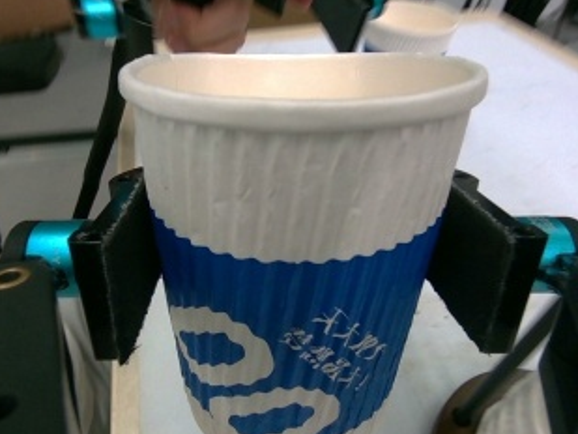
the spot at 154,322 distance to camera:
24 cm
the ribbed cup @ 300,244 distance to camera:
6 cm
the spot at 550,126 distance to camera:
41 cm
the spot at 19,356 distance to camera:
5 cm
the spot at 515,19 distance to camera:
134 cm
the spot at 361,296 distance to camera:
7 cm
